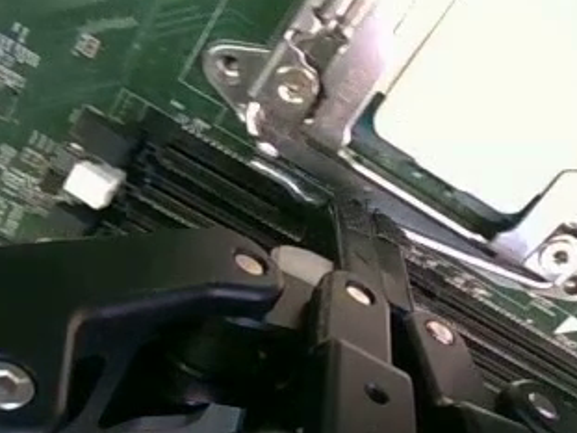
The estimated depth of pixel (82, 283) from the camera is 3.5 inches.
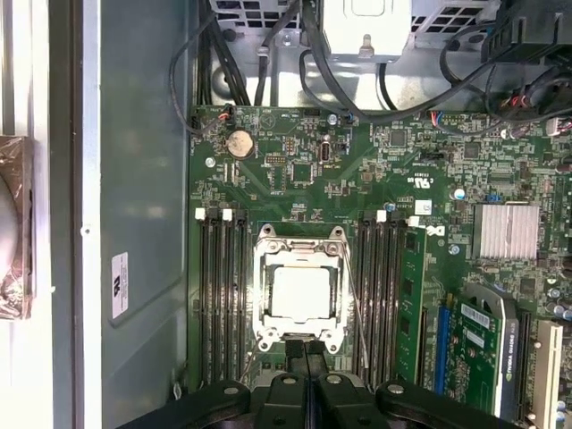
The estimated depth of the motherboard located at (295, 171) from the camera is 11.0 inches.
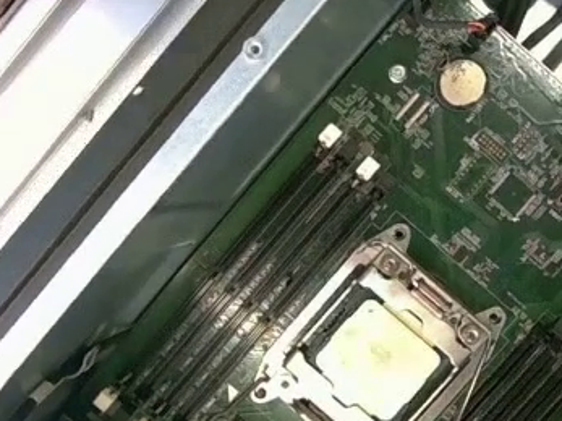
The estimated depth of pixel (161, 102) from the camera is 5.4 inches.
